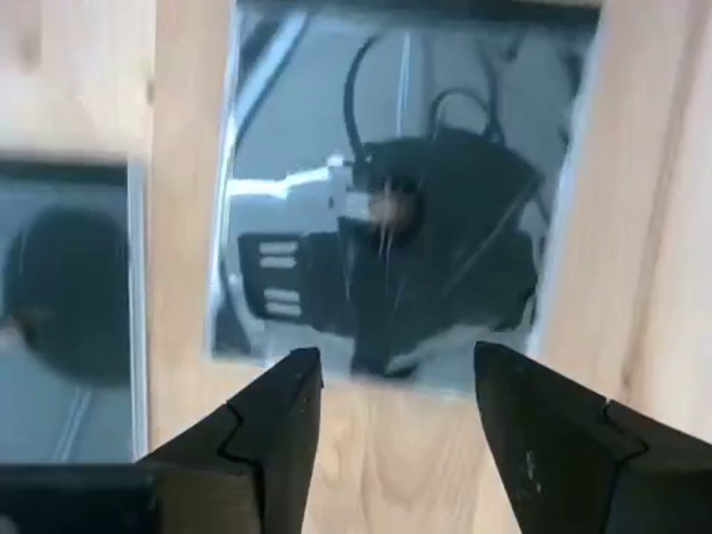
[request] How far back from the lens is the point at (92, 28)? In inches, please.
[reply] 6.9 inches
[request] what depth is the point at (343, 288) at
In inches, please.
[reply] 7.1 inches
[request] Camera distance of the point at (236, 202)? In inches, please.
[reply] 7.1 inches
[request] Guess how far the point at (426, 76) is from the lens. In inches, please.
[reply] 6.6 inches
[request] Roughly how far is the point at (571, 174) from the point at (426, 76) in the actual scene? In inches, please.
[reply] 2.4 inches
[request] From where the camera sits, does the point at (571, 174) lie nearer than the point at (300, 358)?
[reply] no
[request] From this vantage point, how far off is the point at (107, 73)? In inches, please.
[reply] 7.0 inches
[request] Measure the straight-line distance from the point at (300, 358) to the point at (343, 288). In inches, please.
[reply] 3.3 inches
